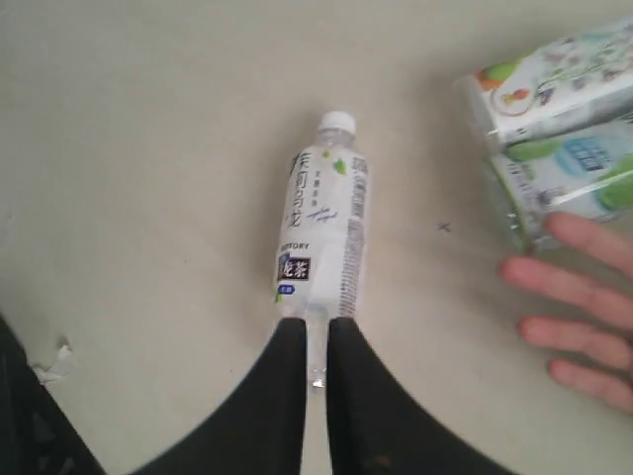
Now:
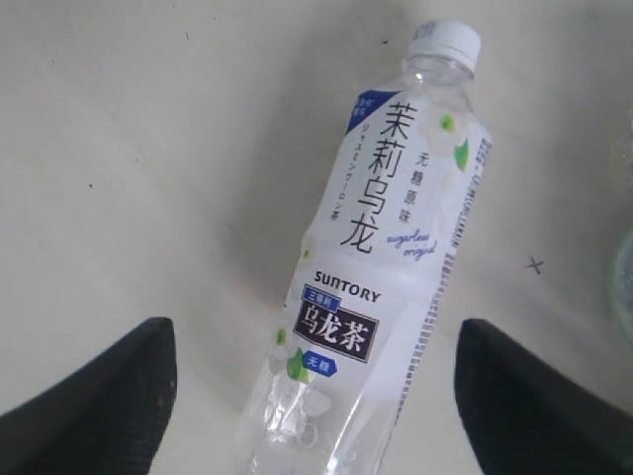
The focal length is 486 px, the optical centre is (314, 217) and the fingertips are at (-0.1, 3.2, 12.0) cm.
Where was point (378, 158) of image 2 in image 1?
[297, 182]
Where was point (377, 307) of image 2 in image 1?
[308, 250]
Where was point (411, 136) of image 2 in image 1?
[310, 165]
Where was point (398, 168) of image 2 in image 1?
[306, 182]
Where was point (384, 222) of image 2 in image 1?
[304, 209]
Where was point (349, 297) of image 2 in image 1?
[293, 250]
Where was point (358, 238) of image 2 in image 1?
[293, 221]
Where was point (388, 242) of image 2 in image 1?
[307, 218]
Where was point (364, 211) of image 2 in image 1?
[294, 207]
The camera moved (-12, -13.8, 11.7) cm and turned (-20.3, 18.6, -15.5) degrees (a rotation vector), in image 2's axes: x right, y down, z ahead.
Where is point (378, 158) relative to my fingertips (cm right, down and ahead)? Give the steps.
Same point in image 1: (297, 182)
Lens distortion: small
With the camera's turn undone = (297, 182) rotated by (20.3, -18.6, 15.5) degrees = (160, -40)
Shift in x = 160 - 378 = -218 px
Pixels from centre = 160 - 314 = -154 px
Depth = (focal length * move right - pixels from centre * move ahead) / shift = (486 * (-12) - (-154) * 11.7) / (-218) = (-5832 - (-1801.8)) / (-218) = -4030.2 / (-218) = 18.5 cm
Right of the camera = (x - centre x) * depth / focal length = (378 - 314) * 18.5 / 486 = 2.4 cm
Down from the camera = (y - centre y) * depth / focal length = (158 - 217) * 18.5 / 486 = -2.2 cm
From the fingertips = (right, down, depth) - fingertips = (2.4, -2.2, 18.5) - (-0.1, 3.2, 12.0) = (2.5, -5.4, 6.5) cm
Between the fingers? no
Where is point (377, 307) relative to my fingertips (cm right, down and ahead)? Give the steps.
Same point in image 1: (308, 250)
Lens distortion: small
With the camera's turn undone = (308, 250) rotated by (20.3, -18.6, 15.5) degrees = (156, 44)
Shift in y = 44 - 307 = -263 px
Pixels from centre = 44 - 217 = -173 px
Depth = (focal length * move down - pixels from centre * move ahead) / shift = (486 * (-13.8) - (-173) * 11.7) / (-263) = (-6706.8 - (-2024.1)) / (-263) = -4682.7 / (-263) = 17.8 cm
Right of the camera = (x - centre x) * depth / focal length = (377 - 314) * 17.8 / 486 = 2.3 cm
Down from the camera = (y - centre y) * depth / focal length = (307 - 217) * 17.8 / 486 = 3.3 cm
From the fingertips = (right, down, depth) - fingertips = (2.3, 3.3, 17.8) - (-0.1, 3.2, 12.0) = (2.4, 0.1, 5.8) cm
Between the fingers? no
